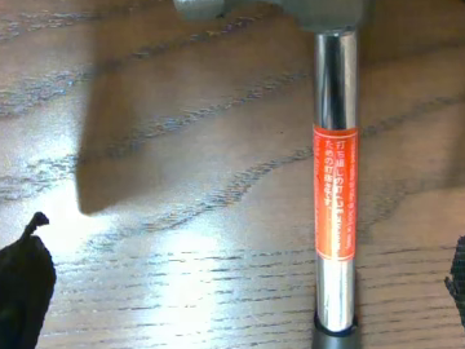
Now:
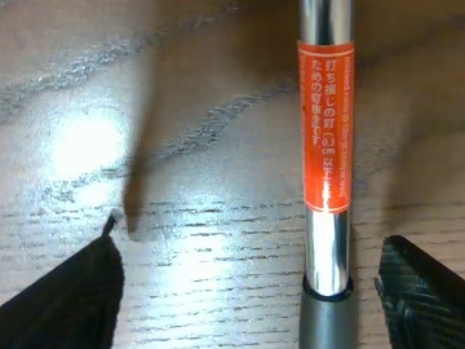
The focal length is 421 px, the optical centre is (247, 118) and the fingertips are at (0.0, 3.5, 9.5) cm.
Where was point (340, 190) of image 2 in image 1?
[347, 242]
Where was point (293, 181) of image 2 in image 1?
[304, 232]
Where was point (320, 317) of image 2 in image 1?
out of view
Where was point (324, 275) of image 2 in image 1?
[333, 313]
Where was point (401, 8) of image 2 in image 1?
[393, 94]
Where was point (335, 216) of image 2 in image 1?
[342, 263]
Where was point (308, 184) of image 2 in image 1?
[319, 236]
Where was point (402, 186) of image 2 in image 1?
[396, 235]
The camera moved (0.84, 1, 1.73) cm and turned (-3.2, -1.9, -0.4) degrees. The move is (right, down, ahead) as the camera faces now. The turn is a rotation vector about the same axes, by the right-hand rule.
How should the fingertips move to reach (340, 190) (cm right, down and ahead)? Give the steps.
In image 1: (347, 242)
Lens distortion: small
Corrected for the turn = (347, 242) rotated by (3.2, 1.9, 0.4) degrees = (359, 218)
Disparity in y = 218 - 190 = 28 px
Pixels from centre = 218 - 118 = 100 px
Depth = (focal length · move down - pixels from centre · move ahead) / disparity = (421 · 1 - 100 · 1.73) / 28 = (421 - 173) / 28 = 248 / 28 = 8.9 cm
Right of the camera = (x - centre x) · depth / focal length = (340 - 247) · 8.9 / 421 = 2.0 cm
Down from the camera = (y - centre y) · depth / focal length = (190 - 118) · 8.9 / 421 = 1.5 cm
Offset = (right, down, depth) - fingertips = (2.0, 1.5, 8.9) - (0.0, 3.5, 9.5) = (2.0, -2.0, -0.6) cm
Between the fingers? no
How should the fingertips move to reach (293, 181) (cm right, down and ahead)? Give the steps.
In image 1: (304, 232)
Lens distortion: small
Corrected for the turn = (304, 232) rotated by (3.2, 1.9, 0.4) degrees = (317, 208)
Disparity in y = 208 - 181 = 27 px
Pixels from centre = 208 - 118 = 90 px
Depth = (focal length · move down - pixels from centre · move ahead) / disparity = (421 · 1 - 90 · 1.73) / 27 = (421 - 155.7) / 27 = 265.3 / 27 = 9.8 cm
Right of the camera = (x - centre x) · depth / focal length = (293 - 247) · 9.8 / 421 = 1.1 cm
Down from the camera = (y - centre y) · depth / focal length = (181 - 118) · 9.8 / 421 = 1.5 cm
Offset = (right, down, depth) - fingertips = (1.1, 1.5, 9.8) - (0.0, 3.5, 9.5) = (1.1, -2.0, 0.3) cm
Between the fingers? maybe
